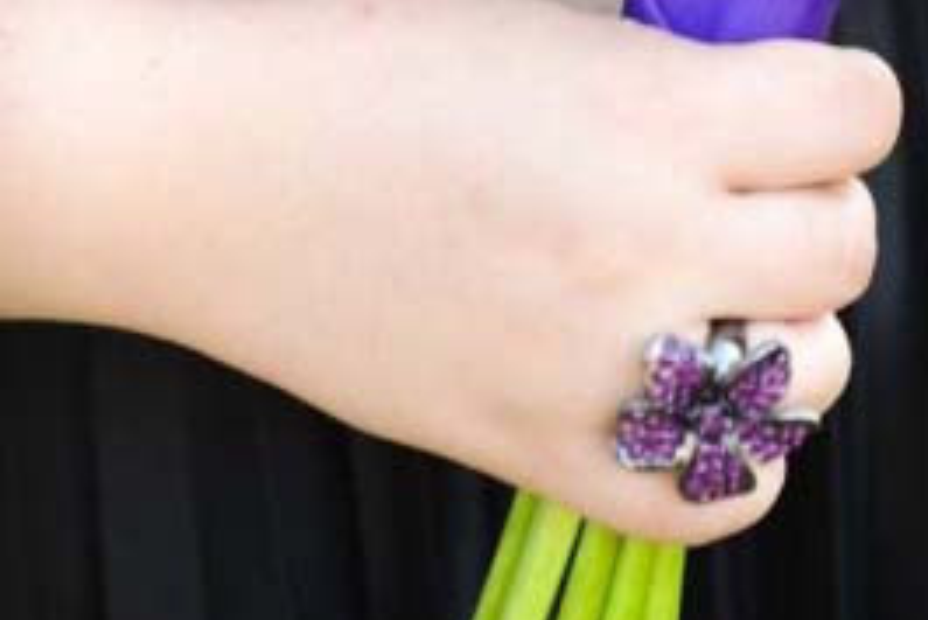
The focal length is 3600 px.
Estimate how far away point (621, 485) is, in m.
0.616
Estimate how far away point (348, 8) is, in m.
0.624
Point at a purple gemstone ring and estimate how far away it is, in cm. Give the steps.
Pixel: (712, 411)
Opposite edges: (614, 446), (789, 380)
Size in pixels = sqrt((789 - 614)**2 + (446 - 380)**2) = 187 px
Real size ~ 3.2 cm
Distance from the camera = focal length * real size / size in pixels = 3600 * 3.2 / 187 = 61.6 cm
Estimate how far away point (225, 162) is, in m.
0.614
